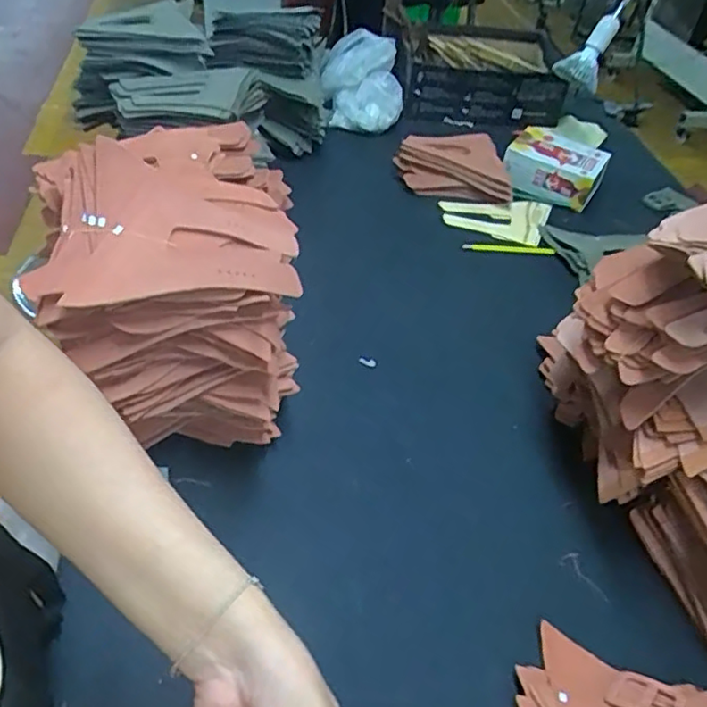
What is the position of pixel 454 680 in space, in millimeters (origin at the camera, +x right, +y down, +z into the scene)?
(83, 266, 516)

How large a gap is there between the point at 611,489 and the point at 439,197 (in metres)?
0.59

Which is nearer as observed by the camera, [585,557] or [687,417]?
[687,417]

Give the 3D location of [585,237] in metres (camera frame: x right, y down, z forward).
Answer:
(0.369, -0.184, 1.011)

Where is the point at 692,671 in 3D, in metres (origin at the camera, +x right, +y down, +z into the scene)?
(0.284, 0.267, 0.531)

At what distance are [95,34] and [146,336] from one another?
714mm

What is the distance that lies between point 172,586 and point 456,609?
12.19 inches

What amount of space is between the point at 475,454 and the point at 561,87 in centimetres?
86.1

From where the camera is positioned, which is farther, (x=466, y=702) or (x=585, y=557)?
(x=585, y=557)

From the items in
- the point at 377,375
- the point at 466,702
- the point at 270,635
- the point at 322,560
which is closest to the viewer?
the point at 270,635

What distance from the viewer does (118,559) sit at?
1.081ft

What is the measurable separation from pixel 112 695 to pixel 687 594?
502 millimetres

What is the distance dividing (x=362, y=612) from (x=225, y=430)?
22.6 cm

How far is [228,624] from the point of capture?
323 mm

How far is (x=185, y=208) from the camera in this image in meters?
0.56

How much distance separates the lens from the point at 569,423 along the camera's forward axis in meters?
0.72

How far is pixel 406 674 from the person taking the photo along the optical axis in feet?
1.70

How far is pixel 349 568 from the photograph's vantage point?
1.877 feet

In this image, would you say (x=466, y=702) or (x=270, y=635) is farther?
(x=466, y=702)

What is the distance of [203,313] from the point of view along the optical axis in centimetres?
54.9

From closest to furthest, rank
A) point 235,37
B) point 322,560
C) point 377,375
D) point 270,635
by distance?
point 270,635 → point 322,560 → point 377,375 → point 235,37

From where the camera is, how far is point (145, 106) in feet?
3.09

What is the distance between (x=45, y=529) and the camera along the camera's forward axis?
33.6cm
